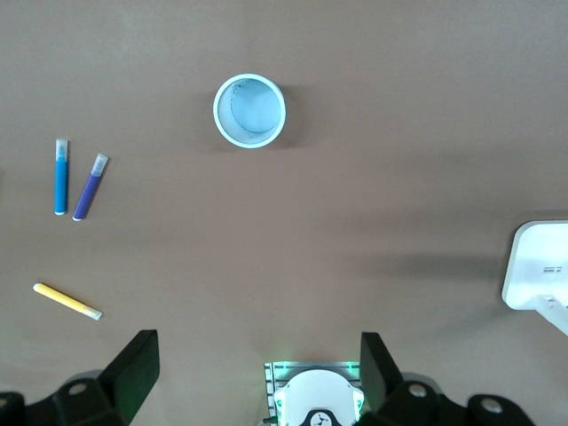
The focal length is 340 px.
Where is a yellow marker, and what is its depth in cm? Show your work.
Pixel: (42, 288)
Edges: (34, 284), (99, 317)
Size in pixels = sqrt((99 - 34)**2 + (317 - 284)**2) = 73 px
Physical size ~ 13.4 cm
Depth = focal length * physical size / size in pixels = 340 * 13.4 / 73 = 62.4 cm
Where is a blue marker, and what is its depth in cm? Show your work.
Pixel: (59, 191)
Edges: (60, 138), (60, 214)
Size in pixels = 214 - 138 = 76 px
Physical size ~ 13.1 cm
Depth = focal length * physical size / size in pixels = 340 * 13.1 / 76 = 58.6 cm
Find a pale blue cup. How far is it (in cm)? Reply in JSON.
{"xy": [249, 108], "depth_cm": 51.8}
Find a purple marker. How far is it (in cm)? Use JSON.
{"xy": [95, 177], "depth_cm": 56.2}
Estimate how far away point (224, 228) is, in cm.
59.8
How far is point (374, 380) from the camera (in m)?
0.12
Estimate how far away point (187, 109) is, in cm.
52.5
